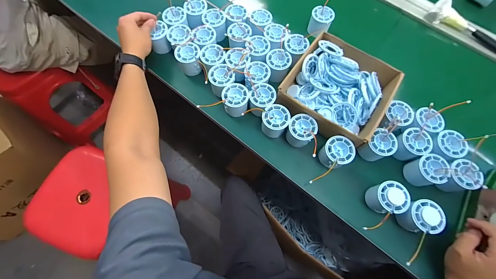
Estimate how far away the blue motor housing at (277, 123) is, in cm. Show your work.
Endpoints: (275, 103), (275, 138)
Physical size ≈ 7.1 cm
Size in pixels = 138 - 103 = 35 px
Focal length ≈ 230 px
Depth = focal length × physical size / size in pixels = 230 × 7.1 / 35 = 46.7 cm
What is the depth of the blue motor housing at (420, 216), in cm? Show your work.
Endpoints: (395, 217), (446, 217)
Physical size ≈ 9.1 cm
Size in pixels = 446 - 395 = 51 px
Depth = focal length × physical size / size in pixels = 230 × 9.1 / 51 = 41.0 cm
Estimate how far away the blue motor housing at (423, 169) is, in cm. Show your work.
Endpoints: (402, 170), (449, 170)
Physical size ≈ 9.1 cm
Size in pixels = 449 - 402 = 47 px
Depth = focal length × physical size / size in pixels = 230 × 9.1 / 47 = 44.5 cm
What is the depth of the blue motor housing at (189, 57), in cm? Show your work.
Endpoints: (189, 42), (189, 76)
Physical size ≈ 7.9 cm
Size in pixels = 76 - 42 = 34 px
Depth = focal length × physical size / size in pixels = 230 × 7.9 / 34 = 53.4 cm
